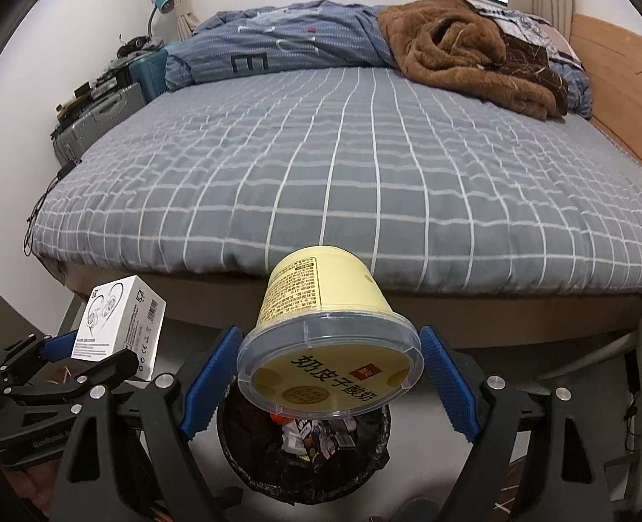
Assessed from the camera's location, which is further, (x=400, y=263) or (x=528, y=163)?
(x=528, y=163)

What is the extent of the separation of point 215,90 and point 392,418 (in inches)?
45.61

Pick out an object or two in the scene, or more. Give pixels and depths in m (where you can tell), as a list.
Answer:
- brown blanket [463,46]
- bed [369,161]: 0.282 m
- pale yellow yoghurt cup [323,323]: 0.088 m
- box [118,323]: 0.133 m

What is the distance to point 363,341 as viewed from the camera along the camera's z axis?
3.51 inches

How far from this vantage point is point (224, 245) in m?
0.250

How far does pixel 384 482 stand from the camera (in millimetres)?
444

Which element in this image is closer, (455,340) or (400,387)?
(400,387)

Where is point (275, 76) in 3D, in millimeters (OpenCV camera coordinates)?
(-172, -652, 756)

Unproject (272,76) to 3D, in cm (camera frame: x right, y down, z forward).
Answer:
(-18.0, -65.5, 75.8)

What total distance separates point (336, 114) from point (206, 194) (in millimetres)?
267

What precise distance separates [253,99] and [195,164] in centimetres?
31.9

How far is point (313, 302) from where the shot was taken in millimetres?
98

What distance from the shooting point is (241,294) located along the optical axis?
0.340m

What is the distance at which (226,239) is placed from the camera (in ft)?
0.822

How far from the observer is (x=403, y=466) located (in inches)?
18.14

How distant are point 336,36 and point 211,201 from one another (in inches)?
33.91

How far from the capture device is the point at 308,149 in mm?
317

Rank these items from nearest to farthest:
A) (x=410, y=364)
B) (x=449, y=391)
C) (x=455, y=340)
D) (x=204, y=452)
1. (x=449, y=391)
2. (x=410, y=364)
3. (x=455, y=340)
4. (x=204, y=452)
